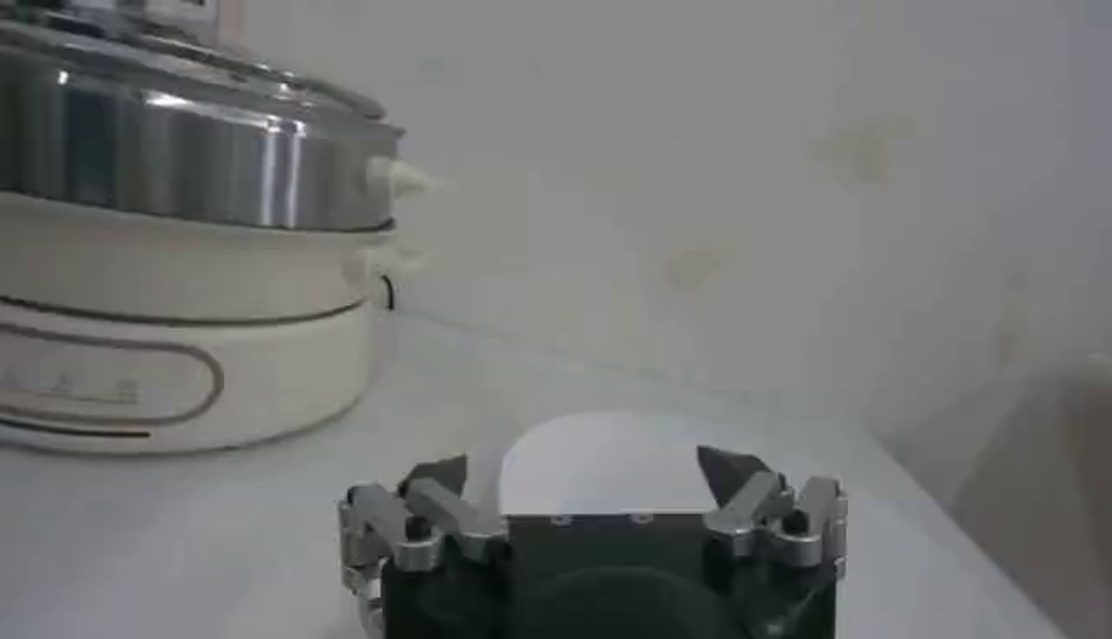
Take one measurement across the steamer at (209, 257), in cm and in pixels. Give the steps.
Actual size ≈ 23.9 cm
Edge pixels: (209, 49), (209, 448)
Size in pixels = 448 − 49 = 399 px
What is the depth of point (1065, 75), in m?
0.579
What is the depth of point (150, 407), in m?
0.342
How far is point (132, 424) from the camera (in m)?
0.341
